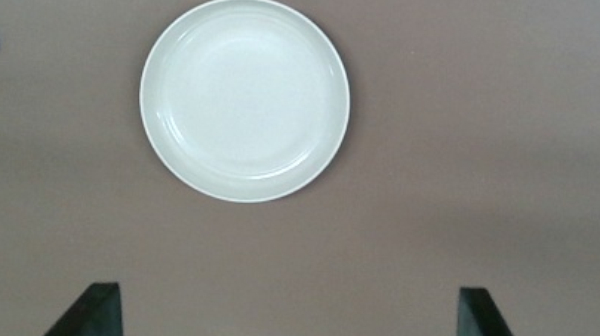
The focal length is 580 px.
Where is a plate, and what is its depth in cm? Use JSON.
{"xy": [245, 82], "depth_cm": 55.6}
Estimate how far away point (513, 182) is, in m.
0.574
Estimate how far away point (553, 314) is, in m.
0.595
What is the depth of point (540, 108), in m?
0.562
